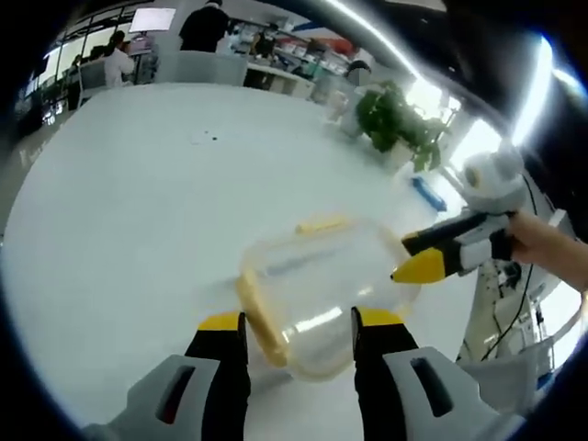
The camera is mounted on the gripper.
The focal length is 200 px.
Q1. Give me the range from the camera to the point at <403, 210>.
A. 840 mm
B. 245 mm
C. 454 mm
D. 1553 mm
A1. C

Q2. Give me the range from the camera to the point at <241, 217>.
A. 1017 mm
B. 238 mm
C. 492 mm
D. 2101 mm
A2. B

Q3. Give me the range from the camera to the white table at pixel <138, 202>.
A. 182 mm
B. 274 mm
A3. A

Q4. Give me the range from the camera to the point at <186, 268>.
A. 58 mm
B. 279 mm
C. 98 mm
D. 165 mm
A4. D

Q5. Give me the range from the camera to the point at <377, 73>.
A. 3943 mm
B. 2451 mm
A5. A

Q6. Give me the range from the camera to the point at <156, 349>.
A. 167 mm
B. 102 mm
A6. B

